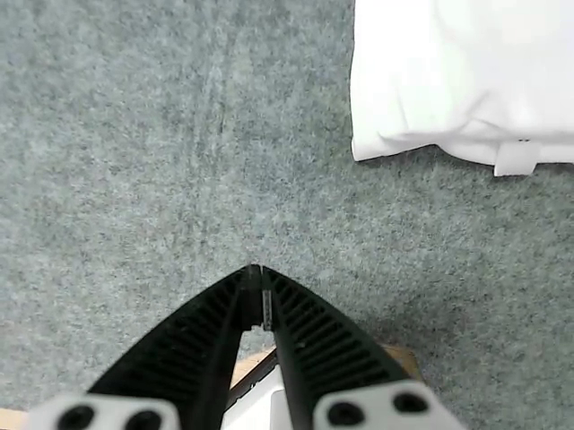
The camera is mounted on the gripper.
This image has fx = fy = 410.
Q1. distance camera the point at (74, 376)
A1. 8.7 in

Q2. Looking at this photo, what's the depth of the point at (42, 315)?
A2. 8.2 in

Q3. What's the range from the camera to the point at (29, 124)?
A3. 6.7 in

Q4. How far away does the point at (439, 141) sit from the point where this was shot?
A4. 6.4 in

